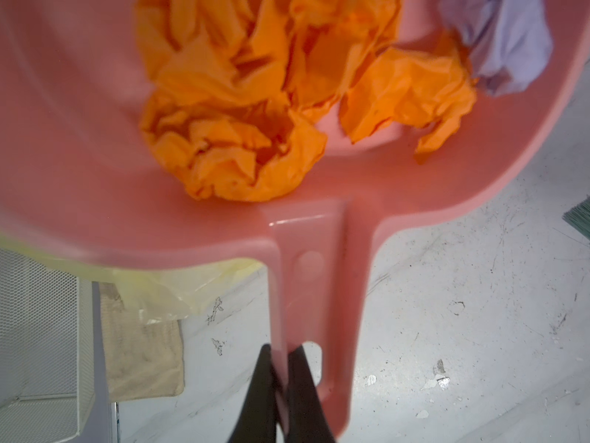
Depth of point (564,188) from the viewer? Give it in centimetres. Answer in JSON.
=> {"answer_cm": 39.7}
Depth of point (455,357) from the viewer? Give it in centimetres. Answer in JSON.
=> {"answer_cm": 38.6}
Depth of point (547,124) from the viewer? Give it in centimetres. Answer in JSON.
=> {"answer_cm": 6.8}
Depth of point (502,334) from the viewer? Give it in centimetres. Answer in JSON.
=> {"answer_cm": 38.6}
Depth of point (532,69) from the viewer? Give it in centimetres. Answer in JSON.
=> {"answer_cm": 7.0}
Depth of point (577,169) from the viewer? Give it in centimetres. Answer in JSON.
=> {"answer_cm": 39.8}
